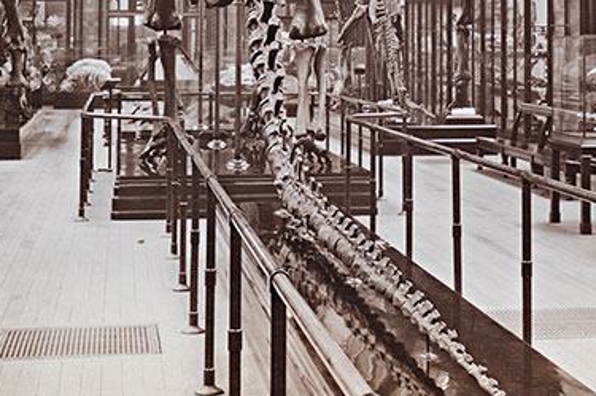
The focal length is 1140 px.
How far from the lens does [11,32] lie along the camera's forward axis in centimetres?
1550

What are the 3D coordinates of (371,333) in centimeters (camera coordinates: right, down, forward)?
(25, 47, 397)

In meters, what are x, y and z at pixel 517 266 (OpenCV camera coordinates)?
(1.27, 0.40, 6.56)

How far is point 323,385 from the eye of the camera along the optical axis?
3460 mm

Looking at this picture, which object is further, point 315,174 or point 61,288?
point 315,174

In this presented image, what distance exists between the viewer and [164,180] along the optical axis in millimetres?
8599

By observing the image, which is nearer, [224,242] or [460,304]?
[460,304]

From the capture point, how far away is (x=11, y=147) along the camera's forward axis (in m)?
13.4

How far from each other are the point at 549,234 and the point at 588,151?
0.77m

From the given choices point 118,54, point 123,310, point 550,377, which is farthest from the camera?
point 118,54

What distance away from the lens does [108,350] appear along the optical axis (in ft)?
15.7

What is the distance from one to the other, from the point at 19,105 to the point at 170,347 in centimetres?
1203

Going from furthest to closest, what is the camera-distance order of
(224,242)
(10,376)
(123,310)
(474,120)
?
(474,120), (224,242), (123,310), (10,376)

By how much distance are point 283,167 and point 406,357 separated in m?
1.62

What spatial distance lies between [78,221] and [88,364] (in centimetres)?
404

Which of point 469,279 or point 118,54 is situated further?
point 118,54

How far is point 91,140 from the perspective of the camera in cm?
908

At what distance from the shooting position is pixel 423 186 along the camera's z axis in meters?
10.6

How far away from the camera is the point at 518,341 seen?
3.98 m

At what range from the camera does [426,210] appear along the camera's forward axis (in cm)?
895

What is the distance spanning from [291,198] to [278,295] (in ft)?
9.13

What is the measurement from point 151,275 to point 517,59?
892 centimetres

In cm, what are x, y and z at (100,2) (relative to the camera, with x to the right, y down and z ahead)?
(-452, -452, 2669)
